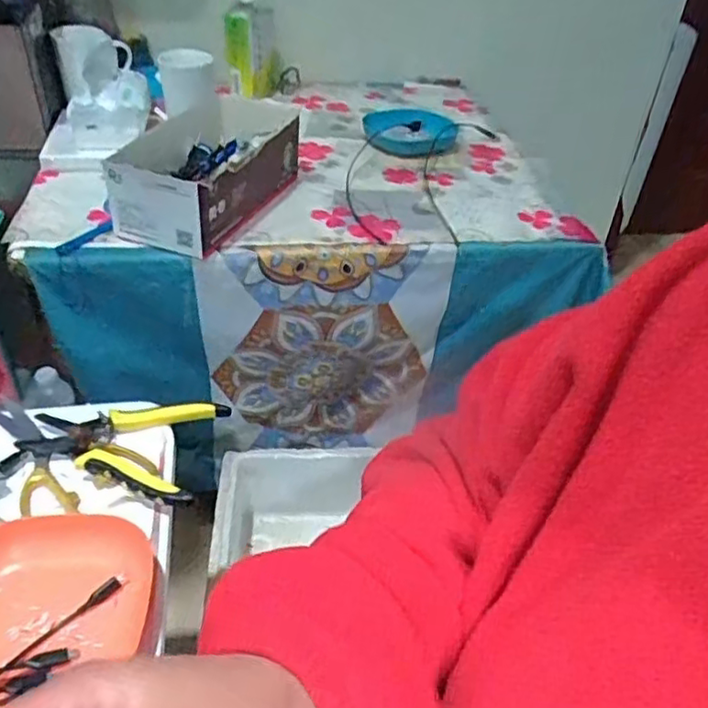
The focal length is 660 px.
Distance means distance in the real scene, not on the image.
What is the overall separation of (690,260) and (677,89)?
1.547m

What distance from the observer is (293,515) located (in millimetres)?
1085

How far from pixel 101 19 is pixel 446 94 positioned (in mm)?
606

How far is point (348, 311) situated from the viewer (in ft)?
2.788

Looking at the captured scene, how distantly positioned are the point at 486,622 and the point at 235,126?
0.782 m

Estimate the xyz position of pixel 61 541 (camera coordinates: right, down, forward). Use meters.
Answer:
(-0.205, 0.132, 0.463)

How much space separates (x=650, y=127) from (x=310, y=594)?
1772 millimetres

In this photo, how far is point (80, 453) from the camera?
0.541m

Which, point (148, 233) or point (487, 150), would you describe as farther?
point (487, 150)

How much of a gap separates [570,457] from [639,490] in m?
0.035

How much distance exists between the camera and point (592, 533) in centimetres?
26.1

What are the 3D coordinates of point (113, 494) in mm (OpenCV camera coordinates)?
(-190, 111, 521)

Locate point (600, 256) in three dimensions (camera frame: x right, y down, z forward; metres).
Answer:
(0.323, -0.128, 0.867)

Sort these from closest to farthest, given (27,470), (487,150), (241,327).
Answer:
(27,470)
(241,327)
(487,150)

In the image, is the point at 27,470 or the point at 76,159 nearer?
the point at 27,470

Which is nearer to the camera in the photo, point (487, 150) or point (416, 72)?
point (487, 150)

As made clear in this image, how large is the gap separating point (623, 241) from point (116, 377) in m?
1.412

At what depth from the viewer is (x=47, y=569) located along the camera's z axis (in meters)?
0.456

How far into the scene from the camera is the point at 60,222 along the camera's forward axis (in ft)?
2.577

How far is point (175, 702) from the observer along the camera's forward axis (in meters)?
0.221

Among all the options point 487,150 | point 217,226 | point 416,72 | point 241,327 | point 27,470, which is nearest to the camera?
point 27,470

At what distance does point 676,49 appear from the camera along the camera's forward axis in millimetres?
1518

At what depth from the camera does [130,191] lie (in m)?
0.721
